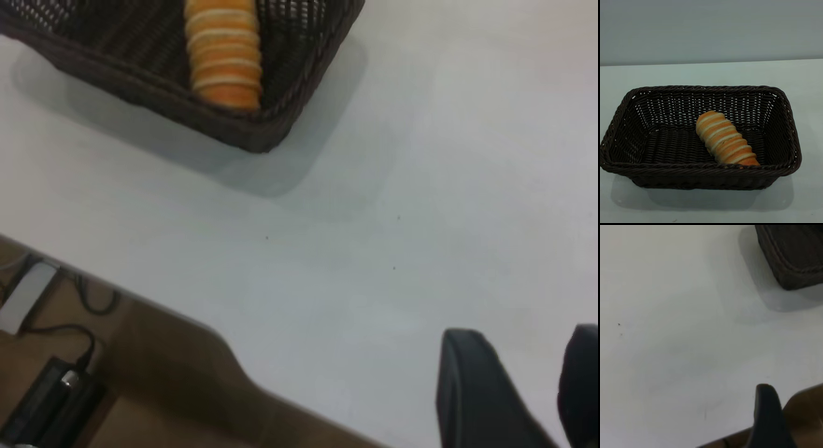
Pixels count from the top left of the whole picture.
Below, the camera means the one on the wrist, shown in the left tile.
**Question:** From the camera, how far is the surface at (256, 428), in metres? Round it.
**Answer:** 1.25 m

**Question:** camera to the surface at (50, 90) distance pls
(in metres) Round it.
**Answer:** 0.53 m

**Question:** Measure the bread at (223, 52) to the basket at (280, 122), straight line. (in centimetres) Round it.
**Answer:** 11 cm

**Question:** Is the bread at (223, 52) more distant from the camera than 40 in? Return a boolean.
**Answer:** false

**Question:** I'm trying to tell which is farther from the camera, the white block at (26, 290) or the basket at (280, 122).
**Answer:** the white block

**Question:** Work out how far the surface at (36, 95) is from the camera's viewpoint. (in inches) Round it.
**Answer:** 21 in

